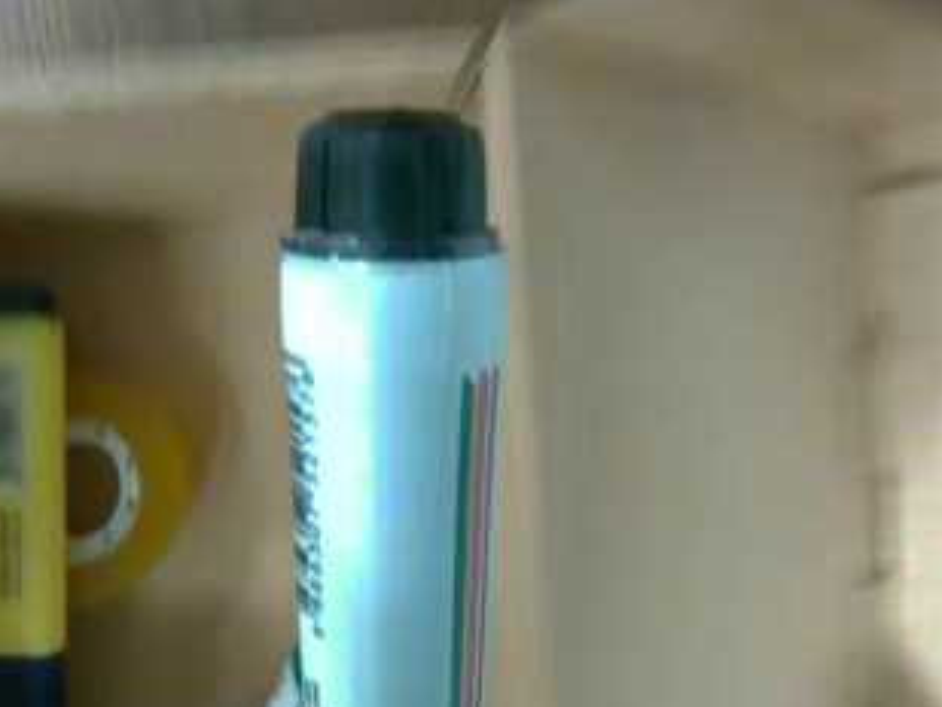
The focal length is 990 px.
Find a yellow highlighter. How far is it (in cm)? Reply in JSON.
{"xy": [1, 315], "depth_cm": 21.0}
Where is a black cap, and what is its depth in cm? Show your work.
Pixel: (388, 159)
Opposite edges: (297, 184), (483, 184)
Span in pixels = 483 - 297 = 186 px
Real span: about 1.3 cm
Distance from the camera = focal length * real span / span in pixels = 990 * 1.3 / 186 = 6.9 cm
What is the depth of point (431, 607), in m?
0.075
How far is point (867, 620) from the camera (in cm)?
24.4
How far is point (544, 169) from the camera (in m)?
0.158
